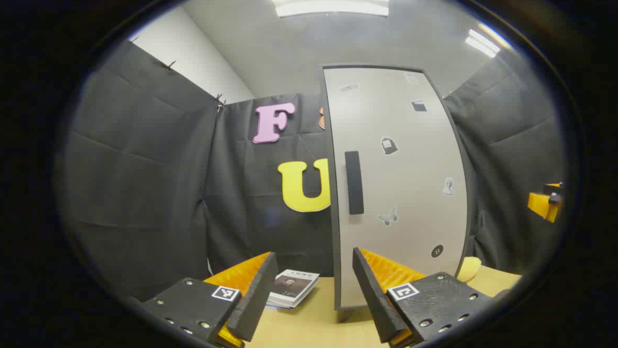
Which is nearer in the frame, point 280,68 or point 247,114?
point 247,114

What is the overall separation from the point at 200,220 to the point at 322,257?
2.626 feet

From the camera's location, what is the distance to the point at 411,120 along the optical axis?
36.1 cm

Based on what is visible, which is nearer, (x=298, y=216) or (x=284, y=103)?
(x=298, y=216)

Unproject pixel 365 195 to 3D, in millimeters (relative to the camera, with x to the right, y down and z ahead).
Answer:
(128, 56, 358)

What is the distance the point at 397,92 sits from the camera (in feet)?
1.24

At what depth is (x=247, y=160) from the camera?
41.57 inches

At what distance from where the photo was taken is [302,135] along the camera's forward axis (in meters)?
1.06

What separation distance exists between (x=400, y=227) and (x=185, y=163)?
1.14 m

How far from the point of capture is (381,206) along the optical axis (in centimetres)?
34.8

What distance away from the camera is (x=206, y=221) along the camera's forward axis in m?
0.92

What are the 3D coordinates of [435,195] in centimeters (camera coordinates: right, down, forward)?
(30.9, 6.2, 32.3)

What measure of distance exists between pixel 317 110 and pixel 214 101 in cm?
90.9

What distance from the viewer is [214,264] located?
0.85 meters

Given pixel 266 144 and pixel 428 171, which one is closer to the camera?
pixel 428 171

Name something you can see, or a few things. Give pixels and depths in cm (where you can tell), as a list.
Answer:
- dark vertical handle (354,182): 32.9 cm
- wooden table (314,332)
- tall grey cabinet (403,190): 34.2 cm

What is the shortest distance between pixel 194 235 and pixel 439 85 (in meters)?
2.86

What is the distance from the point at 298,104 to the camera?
1.14 meters
